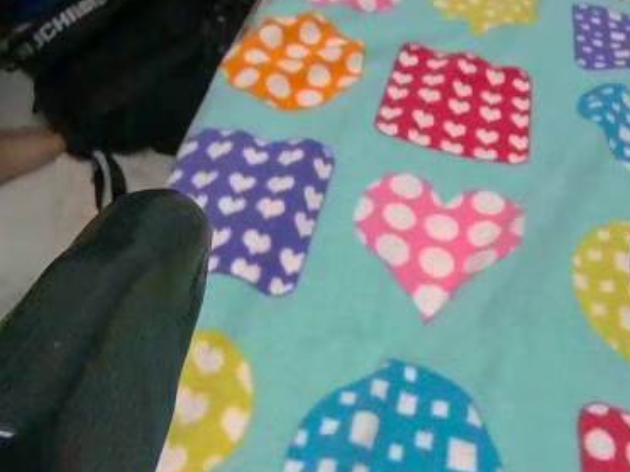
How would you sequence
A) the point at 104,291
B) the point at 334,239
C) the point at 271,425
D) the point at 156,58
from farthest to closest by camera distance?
the point at 156,58, the point at 334,239, the point at 271,425, the point at 104,291

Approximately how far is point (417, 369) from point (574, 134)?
0.288m

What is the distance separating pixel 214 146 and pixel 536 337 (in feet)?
0.877

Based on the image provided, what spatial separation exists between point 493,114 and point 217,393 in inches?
13.57

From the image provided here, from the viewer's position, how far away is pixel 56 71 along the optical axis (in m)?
1.048

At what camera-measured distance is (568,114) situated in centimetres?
59.8

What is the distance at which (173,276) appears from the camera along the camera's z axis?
0.283ft

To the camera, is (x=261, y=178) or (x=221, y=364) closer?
(x=221, y=364)

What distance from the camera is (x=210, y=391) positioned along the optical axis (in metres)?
0.394

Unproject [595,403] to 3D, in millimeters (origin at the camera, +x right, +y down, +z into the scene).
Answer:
(173, 104, 415)

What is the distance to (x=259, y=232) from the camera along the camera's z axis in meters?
0.462

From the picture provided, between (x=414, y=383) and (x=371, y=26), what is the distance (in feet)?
1.220

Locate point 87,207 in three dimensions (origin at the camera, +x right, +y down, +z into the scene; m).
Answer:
(-0.312, -0.042, 0.985)

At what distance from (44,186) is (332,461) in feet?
2.498

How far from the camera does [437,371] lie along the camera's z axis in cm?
41.9

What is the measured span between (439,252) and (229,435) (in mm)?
191

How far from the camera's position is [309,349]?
1.374 ft

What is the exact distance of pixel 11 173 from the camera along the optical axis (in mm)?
987

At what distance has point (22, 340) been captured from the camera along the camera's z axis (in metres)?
0.067

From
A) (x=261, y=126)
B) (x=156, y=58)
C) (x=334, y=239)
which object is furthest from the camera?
(x=156, y=58)

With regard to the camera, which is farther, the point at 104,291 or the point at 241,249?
the point at 241,249

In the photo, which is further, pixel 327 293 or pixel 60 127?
pixel 60 127

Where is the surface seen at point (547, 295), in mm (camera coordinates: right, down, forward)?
(162, 41, 465)
